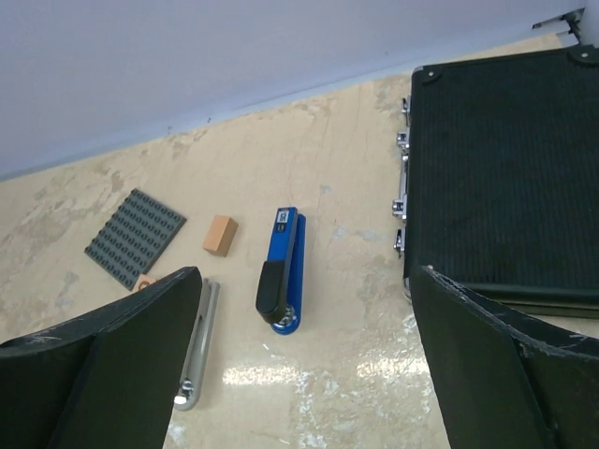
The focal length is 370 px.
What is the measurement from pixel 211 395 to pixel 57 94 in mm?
546

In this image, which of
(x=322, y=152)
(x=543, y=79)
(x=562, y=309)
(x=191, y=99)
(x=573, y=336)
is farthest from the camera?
(x=191, y=99)

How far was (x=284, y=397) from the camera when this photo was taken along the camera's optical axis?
396 millimetres

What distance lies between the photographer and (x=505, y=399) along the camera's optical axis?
0.078m

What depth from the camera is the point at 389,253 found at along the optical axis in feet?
1.415

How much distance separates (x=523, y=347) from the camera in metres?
0.072

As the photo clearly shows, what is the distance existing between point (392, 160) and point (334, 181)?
0.267 ft

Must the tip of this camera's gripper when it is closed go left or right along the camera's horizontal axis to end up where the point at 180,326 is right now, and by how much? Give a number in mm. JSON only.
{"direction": "left", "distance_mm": 42}

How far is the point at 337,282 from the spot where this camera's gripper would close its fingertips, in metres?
0.292

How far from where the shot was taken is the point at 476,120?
400mm

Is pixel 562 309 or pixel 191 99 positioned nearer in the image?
pixel 562 309

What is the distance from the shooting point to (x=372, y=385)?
1.232 feet

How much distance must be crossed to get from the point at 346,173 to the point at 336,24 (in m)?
0.213

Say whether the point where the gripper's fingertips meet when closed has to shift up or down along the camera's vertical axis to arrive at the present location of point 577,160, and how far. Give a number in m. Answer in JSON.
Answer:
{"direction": "up", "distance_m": 0.085}

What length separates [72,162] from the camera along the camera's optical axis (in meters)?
0.699

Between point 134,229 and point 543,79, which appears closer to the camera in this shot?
point 543,79

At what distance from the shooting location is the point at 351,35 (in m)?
0.528

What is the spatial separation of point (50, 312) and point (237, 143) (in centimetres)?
38.4

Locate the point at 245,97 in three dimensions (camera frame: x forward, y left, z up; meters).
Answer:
(0.616, 0.103, 0.222)

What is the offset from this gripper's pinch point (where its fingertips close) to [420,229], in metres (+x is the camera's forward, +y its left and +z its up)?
(0.217, -0.115, 0.018)

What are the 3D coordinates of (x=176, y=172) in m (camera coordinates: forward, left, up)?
(0.600, 0.213, 0.094)

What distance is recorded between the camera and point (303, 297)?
44.0 centimetres

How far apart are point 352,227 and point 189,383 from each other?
0.267 meters

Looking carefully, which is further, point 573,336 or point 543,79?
point 543,79

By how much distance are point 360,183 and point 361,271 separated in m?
0.122

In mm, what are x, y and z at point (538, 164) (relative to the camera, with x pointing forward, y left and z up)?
(359, -228, 65)

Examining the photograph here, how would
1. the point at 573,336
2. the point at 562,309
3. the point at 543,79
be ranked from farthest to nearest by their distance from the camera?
1. the point at 543,79
2. the point at 562,309
3. the point at 573,336
